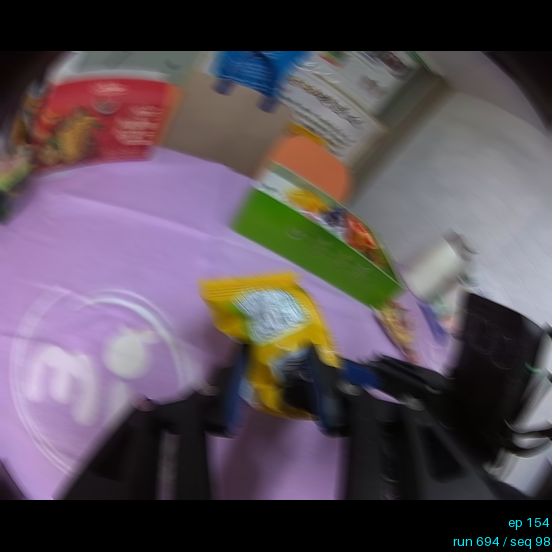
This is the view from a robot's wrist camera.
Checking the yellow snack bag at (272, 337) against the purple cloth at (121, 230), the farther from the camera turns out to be the purple cloth.
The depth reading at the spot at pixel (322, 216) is 31.8 cm.
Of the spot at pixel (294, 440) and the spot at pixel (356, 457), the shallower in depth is the spot at pixel (356, 457).
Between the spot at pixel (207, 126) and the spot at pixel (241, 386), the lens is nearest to the spot at pixel (241, 386).
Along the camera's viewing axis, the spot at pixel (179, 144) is 56.2 cm out.
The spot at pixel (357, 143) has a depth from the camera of 84.6 cm.
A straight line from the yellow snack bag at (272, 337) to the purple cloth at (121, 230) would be 18.7 cm long.
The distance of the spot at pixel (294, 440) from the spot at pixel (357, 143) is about 121.1 cm.
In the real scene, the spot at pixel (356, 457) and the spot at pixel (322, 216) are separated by 32.5 cm, point to point.
